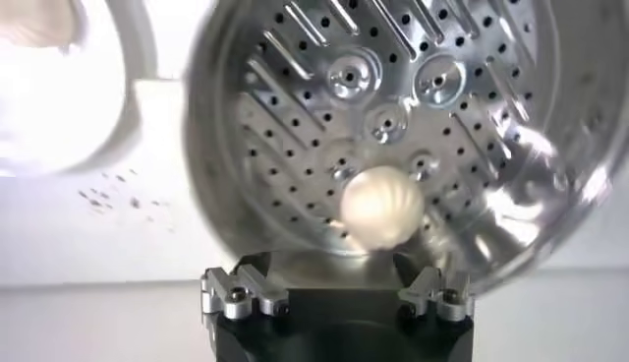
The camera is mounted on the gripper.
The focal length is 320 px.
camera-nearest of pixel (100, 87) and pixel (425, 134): pixel (425, 134)
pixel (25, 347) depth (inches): 18.0
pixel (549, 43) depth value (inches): 9.7
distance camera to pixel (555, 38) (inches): 9.6
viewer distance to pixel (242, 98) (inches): 10.2
